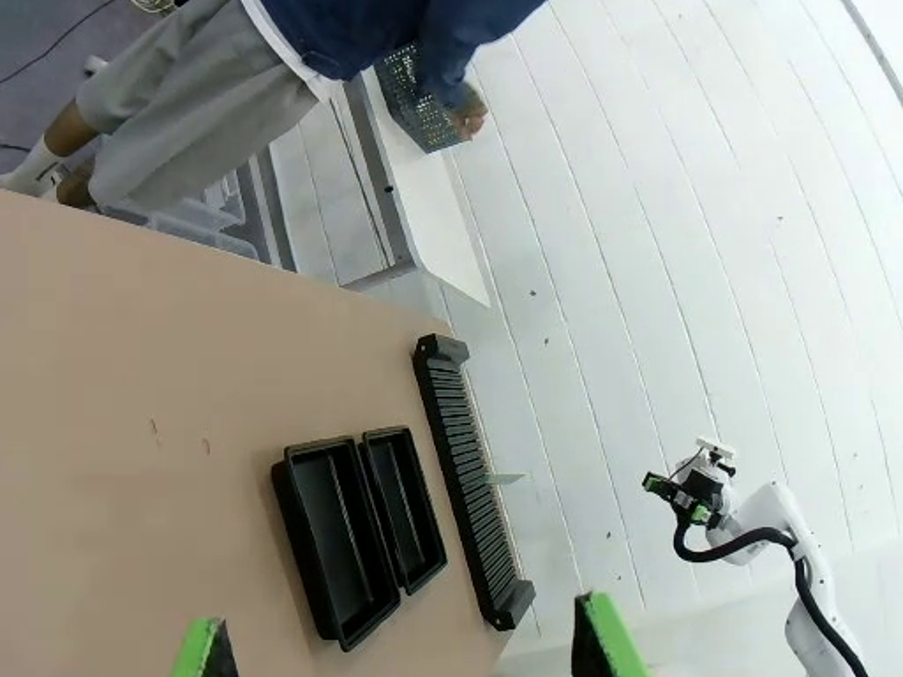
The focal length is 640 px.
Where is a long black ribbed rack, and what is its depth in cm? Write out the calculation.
Location: (503, 595)
Opposite edges: (434, 336), (514, 626)
Span in pixels = sqrt((514 - 434)^2 + (626 - 336)^2) = 301 px
Real span: about 47.7 cm
Depth = focal length * real span / span in pixels = 640 * 47.7 / 301 = 101.4 cm
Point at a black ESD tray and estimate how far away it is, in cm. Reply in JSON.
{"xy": [320, 480], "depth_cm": 63.6}
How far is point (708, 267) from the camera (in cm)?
185.3
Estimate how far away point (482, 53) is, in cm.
210.7
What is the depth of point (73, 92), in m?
1.534
